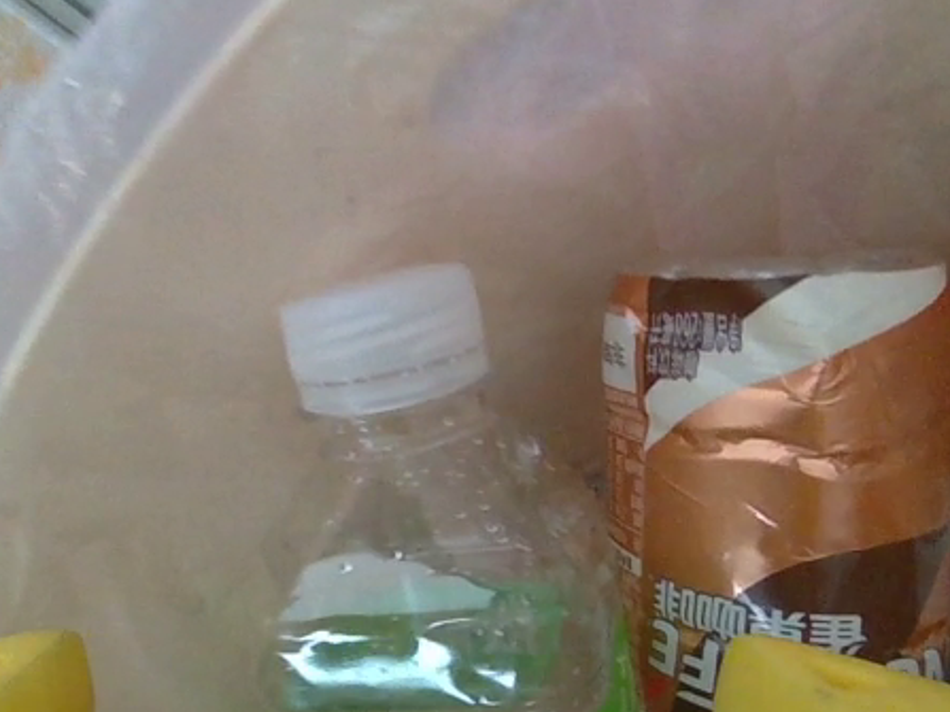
If a banner gradually covered the image from the top down, which of the brown-labelled bottle at (798,472) or the green-labelled bottle at (447,600) would be hidden first? Answer: the brown-labelled bottle
Is the brown-labelled bottle at (798,472) the wrong answer to 'which is more to the right in this image, the brown-labelled bottle at (798,472) or the green-labelled bottle at (447,600)?' Answer: no
Trading the positions of the brown-labelled bottle at (798,472) and the pink liner at (247,175), which of them, the brown-labelled bottle at (798,472) or the pink liner at (247,175), moves to the right? Answer: the pink liner
Panning which way, right or left, would bring the pink liner at (247,175) through the centre of the view before it exits? Answer: left
